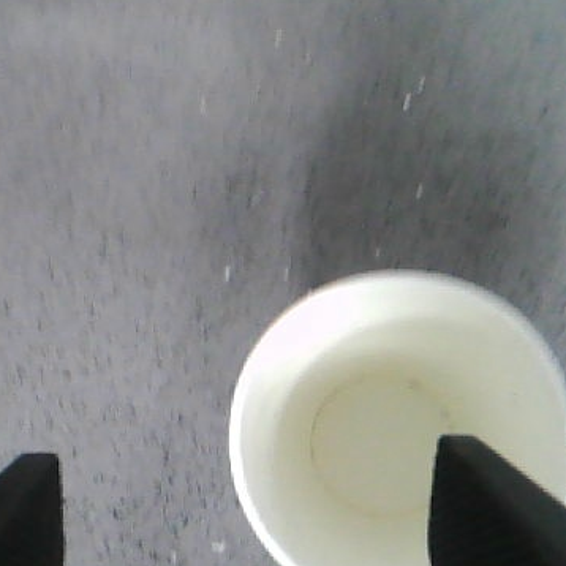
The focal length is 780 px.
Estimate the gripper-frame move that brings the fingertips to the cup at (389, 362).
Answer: right 5.3 cm; down 5.0 cm; forward 14.6 cm
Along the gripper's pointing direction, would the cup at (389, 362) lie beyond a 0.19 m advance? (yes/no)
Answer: no
